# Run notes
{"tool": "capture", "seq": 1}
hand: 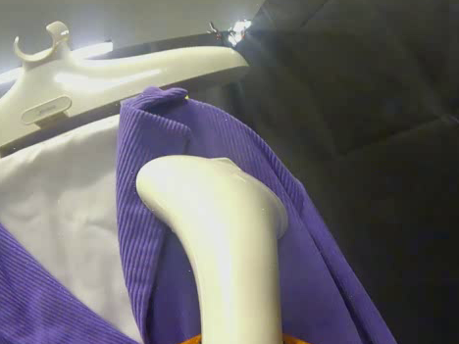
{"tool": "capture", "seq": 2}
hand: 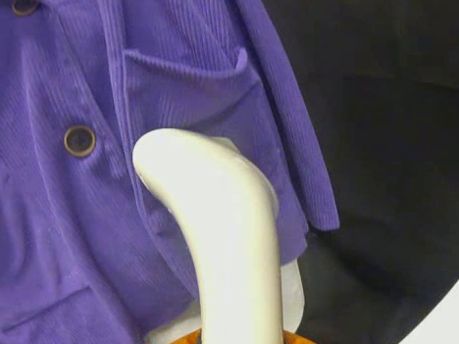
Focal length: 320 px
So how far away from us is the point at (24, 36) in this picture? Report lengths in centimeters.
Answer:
The depth of the point at (24, 36) is 16.8 cm.
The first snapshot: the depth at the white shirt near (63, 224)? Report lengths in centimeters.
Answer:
The camera's distance to the white shirt near (63, 224) comes out to 21.3 cm.
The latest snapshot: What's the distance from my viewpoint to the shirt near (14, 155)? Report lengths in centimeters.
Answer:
From the lens, the shirt near (14, 155) is about 19.4 cm away.
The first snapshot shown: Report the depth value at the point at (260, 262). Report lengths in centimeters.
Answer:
The camera is separated from the point at (260, 262) by 11.7 cm.
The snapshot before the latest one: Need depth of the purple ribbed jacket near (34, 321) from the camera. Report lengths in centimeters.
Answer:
Judging by eye, the purple ribbed jacket near (34, 321) is 16.0 cm from the camera.
